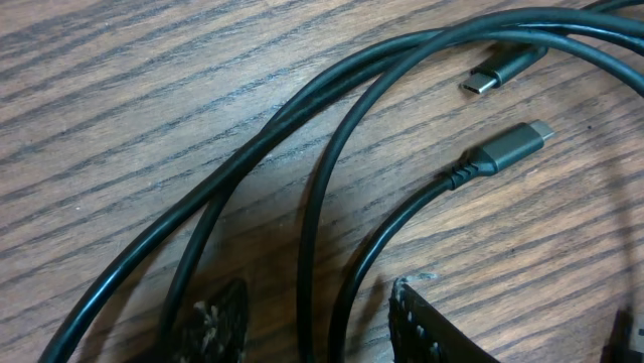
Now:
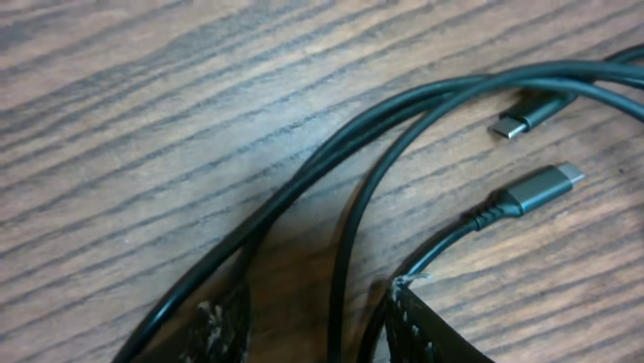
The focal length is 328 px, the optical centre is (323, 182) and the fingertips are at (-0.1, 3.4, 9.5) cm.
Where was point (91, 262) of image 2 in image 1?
[39, 232]
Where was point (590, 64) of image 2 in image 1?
[565, 11]
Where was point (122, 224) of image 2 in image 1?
[72, 190]
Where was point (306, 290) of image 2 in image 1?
[274, 253]
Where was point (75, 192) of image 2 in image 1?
[16, 156]
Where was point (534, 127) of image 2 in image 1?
[505, 83]
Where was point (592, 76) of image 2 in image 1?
[564, 26]
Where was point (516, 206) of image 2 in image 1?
[491, 163]
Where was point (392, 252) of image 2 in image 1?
[363, 213]
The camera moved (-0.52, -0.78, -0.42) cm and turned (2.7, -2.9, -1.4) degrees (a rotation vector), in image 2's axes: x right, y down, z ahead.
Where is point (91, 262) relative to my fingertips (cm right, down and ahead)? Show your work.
In image 1: (39, 232)
Lens distortion: small
Without the rotation = (39, 232) rotated by (-2.7, 2.9, 1.4) degrees = (64, 239)
Shift in x = 64 - 91 = -27 px
Pixels from centre = 64 - 323 = -259 px
Depth = (focal length * move right - pixels from centre * move ahead) / shift = (328 * (-0.52) - (-259) * (-0.42)) / (-27) = (-170.56 - 108.78) / (-27) = -279.34 / (-27) = 10.3 cm
Right of the camera ~ -7.4 cm
Down from the camera ~ 2.6 cm
From the fingertips = (right, down, depth) - fingertips = (-7.4, 2.6, 10.3) - (-0.1, 3.4, 9.5) = (-7.3, -0.8, 0.8) cm
If I closed now, would that point be between the fingertips? no
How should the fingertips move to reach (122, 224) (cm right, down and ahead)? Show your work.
In image 1: (72, 190)
Lens distortion: small
Without the rotation = (72, 190) rotated by (-2.7, 2.9, 1.4) degrees = (97, 199)
Shift in x = 97 - 122 = -25 px
Pixels from centre = 97 - 323 = -226 px
Depth = (focal length * move right - pixels from centre * move ahead) / shift = (328 * (-0.52) - (-226) * (-0.42)) / (-25) = (-170.56 - 94.92) / (-25) = -265.48 / (-25) = 10.6 cm
Right of the camera = (x - centre x) * depth / focal length = (122 - 323) * 10.6 / 328 = -6.5 cm
Down from the camera = (y - centre y) * depth / focal length = (224 - 182) * 10.6 / 328 = 1.4 cm
From the fingertips = (right, down, depth) - fingertips = (-6.5, 1.4, 10.6) - (-0.1, 3.4, 9.5) = (-6.4, -2.0, 1.1) cm
If I closed now, would that point be between the fingertips? no
